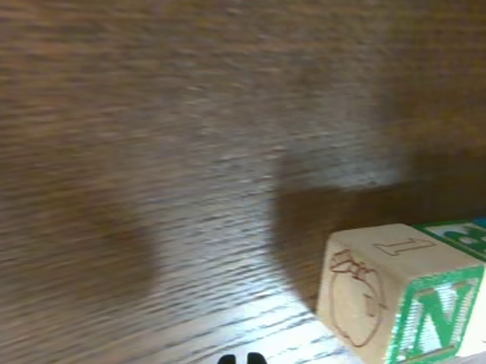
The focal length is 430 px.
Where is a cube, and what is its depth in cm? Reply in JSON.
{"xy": [399, 283], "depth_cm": 10.2}
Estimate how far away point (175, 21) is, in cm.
8.6
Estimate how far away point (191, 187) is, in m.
0.10
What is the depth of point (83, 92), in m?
0.08
